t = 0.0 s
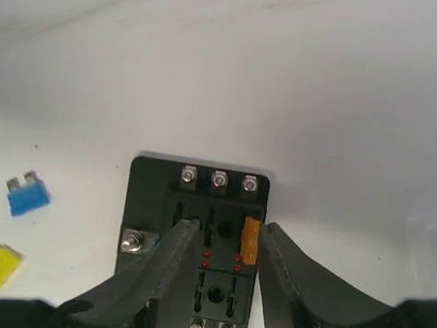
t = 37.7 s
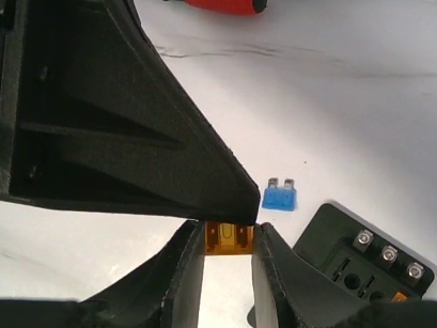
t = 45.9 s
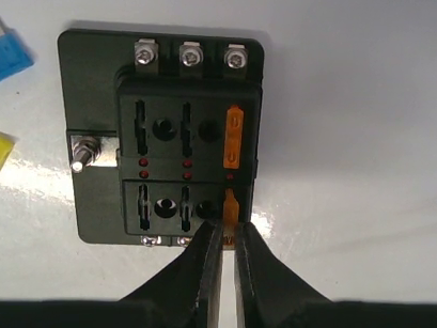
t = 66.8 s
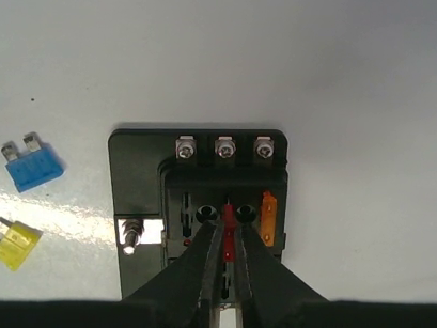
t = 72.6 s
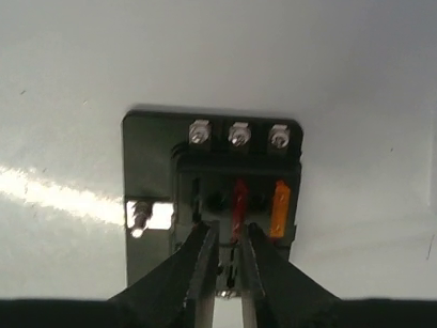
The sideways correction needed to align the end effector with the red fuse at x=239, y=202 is 7 millimetres to the right.
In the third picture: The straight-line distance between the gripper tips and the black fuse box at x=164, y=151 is 34 millimetres.
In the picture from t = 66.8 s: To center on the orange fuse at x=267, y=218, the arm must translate right.
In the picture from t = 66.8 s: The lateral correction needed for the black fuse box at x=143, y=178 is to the left.
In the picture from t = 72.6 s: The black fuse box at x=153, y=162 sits 41 millimetres from the gripper's fingertips.
